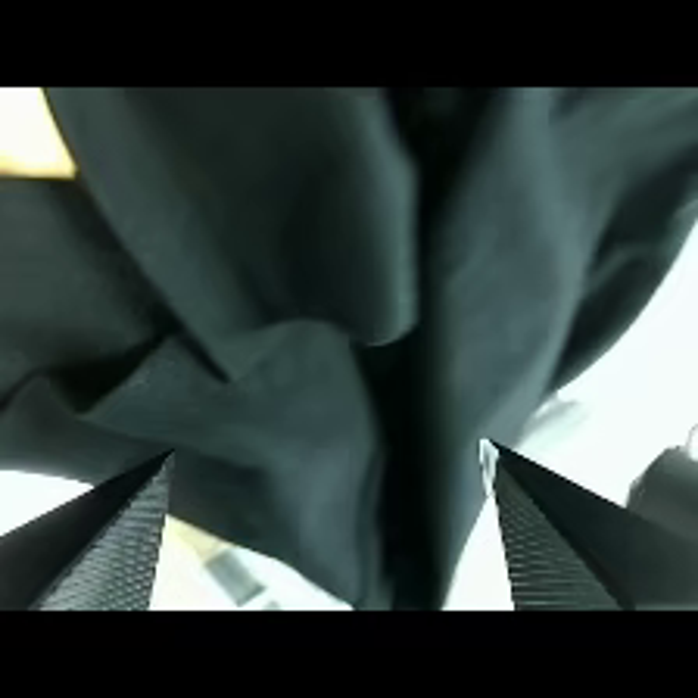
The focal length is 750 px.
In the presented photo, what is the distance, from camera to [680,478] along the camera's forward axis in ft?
2.227

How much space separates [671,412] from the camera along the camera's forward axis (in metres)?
0.753

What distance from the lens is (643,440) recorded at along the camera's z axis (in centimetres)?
71.1

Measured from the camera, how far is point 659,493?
68.5cm

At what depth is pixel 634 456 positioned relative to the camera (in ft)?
2.323

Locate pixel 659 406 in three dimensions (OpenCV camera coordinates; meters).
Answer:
(0.325, 0.045, 0.730)

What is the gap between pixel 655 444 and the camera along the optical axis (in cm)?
73.6

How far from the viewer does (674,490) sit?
0.679 metres

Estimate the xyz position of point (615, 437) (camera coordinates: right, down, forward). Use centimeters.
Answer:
(26.1, 7.0, 67.5)

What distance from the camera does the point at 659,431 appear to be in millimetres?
728

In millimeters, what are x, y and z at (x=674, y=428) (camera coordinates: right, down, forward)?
(348, 68, 747)

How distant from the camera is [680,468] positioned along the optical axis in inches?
26.97
